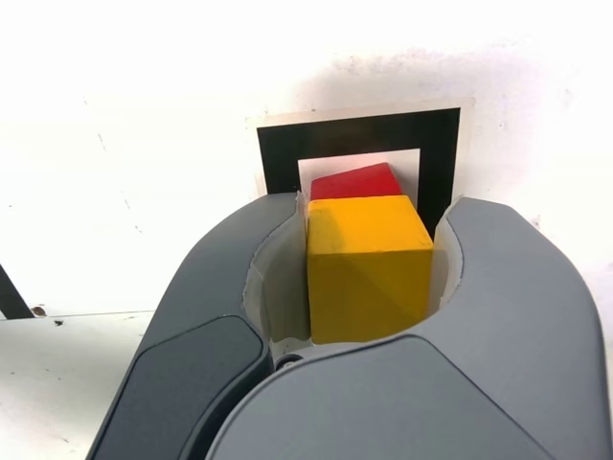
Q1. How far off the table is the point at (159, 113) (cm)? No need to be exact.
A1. 0

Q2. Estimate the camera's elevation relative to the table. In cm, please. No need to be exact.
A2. 18

